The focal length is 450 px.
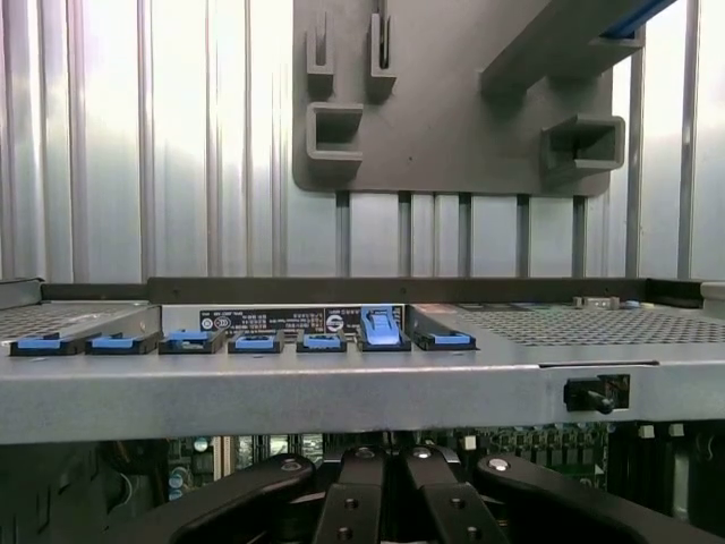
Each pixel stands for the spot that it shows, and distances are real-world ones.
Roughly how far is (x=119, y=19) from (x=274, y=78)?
94mm

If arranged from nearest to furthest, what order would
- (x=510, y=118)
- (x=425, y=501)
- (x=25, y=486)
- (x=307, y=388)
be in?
(x=425, y=501), (x=307, y=388), (x=25, y=486), (x=510, y=118)

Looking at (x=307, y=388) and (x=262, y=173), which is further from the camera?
(x=262, y=173)

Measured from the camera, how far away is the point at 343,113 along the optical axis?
9.36 inches

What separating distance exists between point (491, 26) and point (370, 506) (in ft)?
0.958

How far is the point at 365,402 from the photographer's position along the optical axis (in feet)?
0.378

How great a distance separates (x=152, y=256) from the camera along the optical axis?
0.265 metres

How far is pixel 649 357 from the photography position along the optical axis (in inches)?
5.14

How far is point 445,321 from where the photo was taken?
0.204 m

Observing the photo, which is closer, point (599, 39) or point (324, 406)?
point (324, 406)

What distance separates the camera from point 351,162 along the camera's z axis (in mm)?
241

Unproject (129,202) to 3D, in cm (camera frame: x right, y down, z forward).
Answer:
(-13.7, -4.4, 26.3)

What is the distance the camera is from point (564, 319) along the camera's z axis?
211 millimetres

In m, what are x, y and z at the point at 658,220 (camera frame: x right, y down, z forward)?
(0.205, -0.039, 0.305)

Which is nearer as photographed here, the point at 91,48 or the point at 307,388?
the point at 307,388

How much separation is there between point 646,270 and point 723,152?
0.100 m

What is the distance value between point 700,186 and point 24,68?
436 millimetres

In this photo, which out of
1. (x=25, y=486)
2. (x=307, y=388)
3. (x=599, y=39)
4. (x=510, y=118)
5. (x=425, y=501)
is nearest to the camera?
(x=425, y=501)

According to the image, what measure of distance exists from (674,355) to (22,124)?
0.333 meters

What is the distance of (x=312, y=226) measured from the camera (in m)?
0.278

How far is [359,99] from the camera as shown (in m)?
0.273

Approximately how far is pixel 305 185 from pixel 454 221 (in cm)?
9.8

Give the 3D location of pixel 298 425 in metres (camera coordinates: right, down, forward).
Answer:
(-0.016, 0.038, 0.114)
